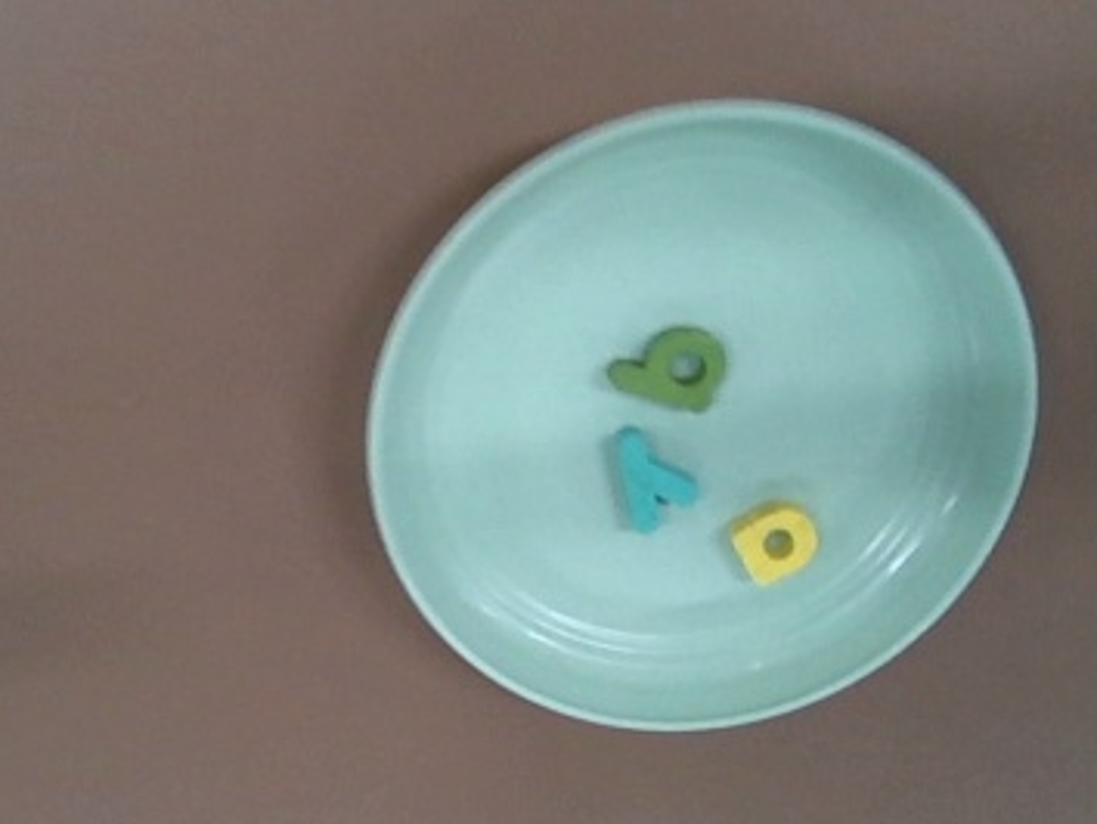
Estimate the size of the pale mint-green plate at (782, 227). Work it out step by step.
True size ≈ 20.0 cm
Edges: (464, 655), (941, 178)
Size in the image = √((941 - 464)² + (655 - 178)²) = 675 px
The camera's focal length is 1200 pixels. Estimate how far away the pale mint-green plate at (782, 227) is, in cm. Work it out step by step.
Distance = focal length · true size / size in the image = 1200 · 20.0 / 675 = 35.6 cm
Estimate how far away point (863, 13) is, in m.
0.335
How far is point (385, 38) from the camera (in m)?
0.335
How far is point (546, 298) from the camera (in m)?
0.357
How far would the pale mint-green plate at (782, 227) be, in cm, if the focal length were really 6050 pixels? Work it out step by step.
Distance = focal length · true size / size in the image = 6050 · 20.0 / 675 = 179.3 cm
